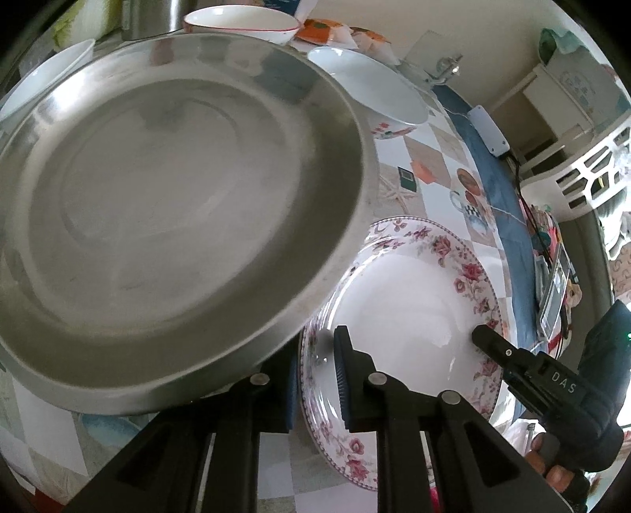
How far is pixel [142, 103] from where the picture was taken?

102 millimeters

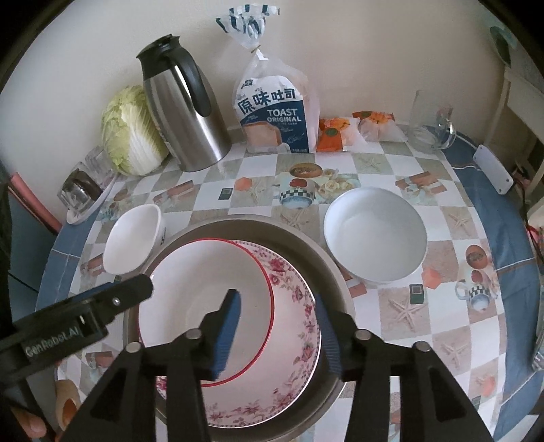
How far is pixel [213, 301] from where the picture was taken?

206 millimeters

